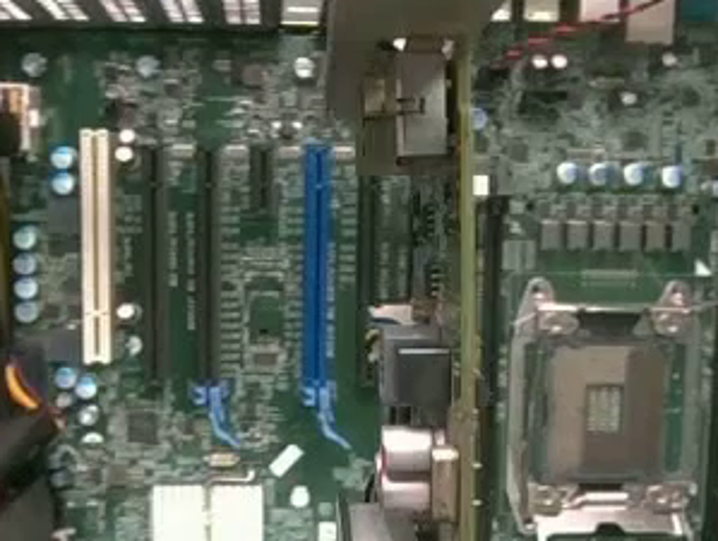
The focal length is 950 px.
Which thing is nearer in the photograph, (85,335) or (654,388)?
(85,335)

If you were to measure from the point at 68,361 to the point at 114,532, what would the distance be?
7.0 centimetres

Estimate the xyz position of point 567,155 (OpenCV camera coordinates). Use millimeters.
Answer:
(81, -44, 373)

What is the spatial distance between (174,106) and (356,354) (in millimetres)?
117

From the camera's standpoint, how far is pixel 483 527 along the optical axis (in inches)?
14.71

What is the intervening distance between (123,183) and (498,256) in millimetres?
145

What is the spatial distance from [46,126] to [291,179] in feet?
0.306

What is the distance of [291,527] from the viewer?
1.205ft

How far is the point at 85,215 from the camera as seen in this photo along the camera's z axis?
34.6cm

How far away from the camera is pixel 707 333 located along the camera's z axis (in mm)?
381

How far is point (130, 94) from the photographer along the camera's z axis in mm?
357

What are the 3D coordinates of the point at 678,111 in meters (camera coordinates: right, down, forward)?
(0.124, -0.061, 0.377)

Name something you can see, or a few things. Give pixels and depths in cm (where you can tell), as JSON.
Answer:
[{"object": "CPU socket", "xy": [606, 402], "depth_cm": 37.7}, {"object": "gpu", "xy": [459, 352]}, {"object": "motherboard", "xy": [219, 306], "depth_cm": 36.3}]

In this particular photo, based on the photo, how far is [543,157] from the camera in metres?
0.372

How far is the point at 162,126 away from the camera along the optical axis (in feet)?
1.178

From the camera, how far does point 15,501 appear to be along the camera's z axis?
30.1 centimetres

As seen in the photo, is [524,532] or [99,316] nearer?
[99,316]
